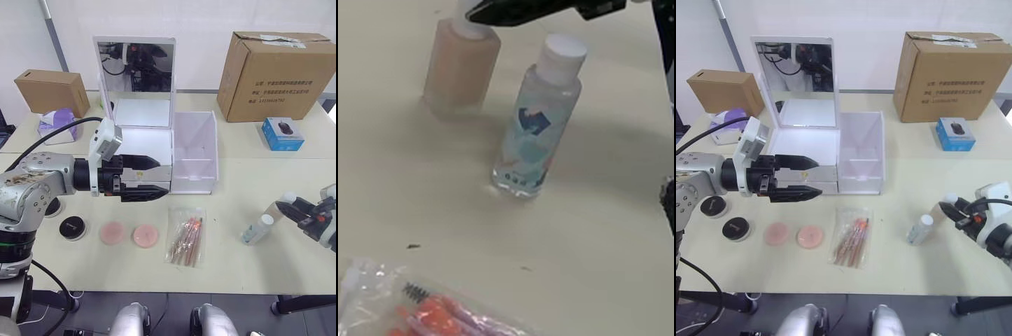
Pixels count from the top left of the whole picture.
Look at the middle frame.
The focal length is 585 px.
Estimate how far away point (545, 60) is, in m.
0.301
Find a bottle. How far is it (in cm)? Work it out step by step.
Pixel: (459, 49)
Endpoints: (436, 30), (499, 44)
Span in pixels = √((499 − 436)² + (44 − 30)²) = 65 px
Physical span ≈ 4.2 cm
Distance = focal length × physical span / span in pixels = 585 × 4.2 / 65 = 37.8 cm
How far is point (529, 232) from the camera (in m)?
0.335
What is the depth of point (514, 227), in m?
0.336
